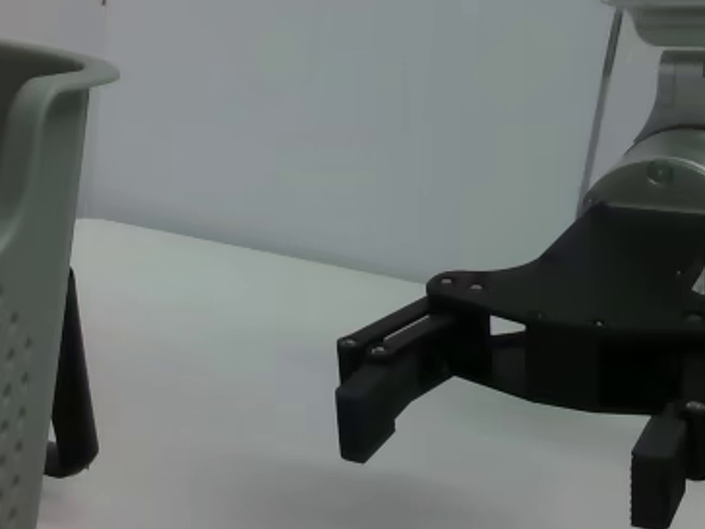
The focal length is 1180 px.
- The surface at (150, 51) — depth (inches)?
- Approximately 35 inches.
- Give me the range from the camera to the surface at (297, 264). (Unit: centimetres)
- Approximately 89 centimetres.
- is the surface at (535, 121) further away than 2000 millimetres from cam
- no
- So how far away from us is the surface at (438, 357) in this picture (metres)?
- Close to 0.37 metres.
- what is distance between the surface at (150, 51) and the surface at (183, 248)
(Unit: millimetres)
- roughly 155 millimetres
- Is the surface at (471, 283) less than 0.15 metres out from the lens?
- no
